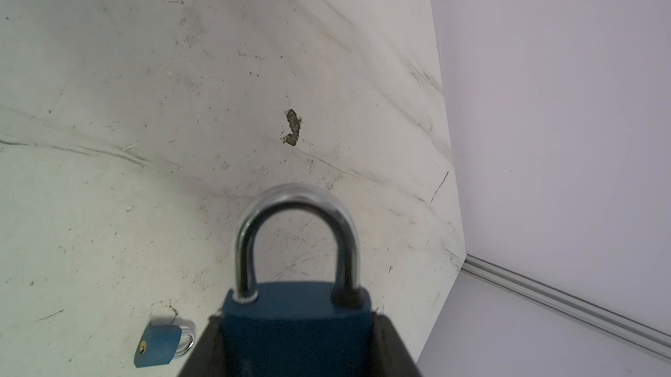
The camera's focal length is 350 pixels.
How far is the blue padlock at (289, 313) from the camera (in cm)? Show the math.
Physical span ≈ 3.7 cm
Edge pixels: (223, 311), (371, 317)
Span in pixels = √((371 - 223)² + (317 - 311)²) = 148 px
Distance from the camera = focal length × physical span / span in pixels = 350 × 3.7 / 148 = 8.8 cm
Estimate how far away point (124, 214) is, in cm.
22.0
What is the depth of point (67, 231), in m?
0.199
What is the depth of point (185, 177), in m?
0.246
